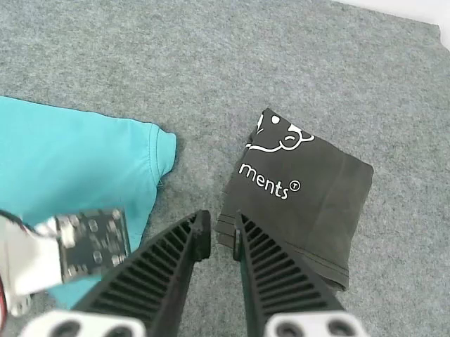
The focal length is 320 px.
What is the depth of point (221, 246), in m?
0.337
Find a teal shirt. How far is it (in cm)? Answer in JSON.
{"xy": [69, 161], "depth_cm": 32.5}
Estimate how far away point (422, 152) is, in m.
0.448
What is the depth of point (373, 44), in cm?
49.3
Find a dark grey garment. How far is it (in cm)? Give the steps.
Position in the image: (294, 182)
Endpoints: (234, 172), (357, 221)
Apparent span = √((357 - 234)² + (221 - 172)²) = 132 px
True span ≈ 15.0 cm
Distance = focal length × true span / apparent span = 320 × 15.0 / 132 = 36.4 cm
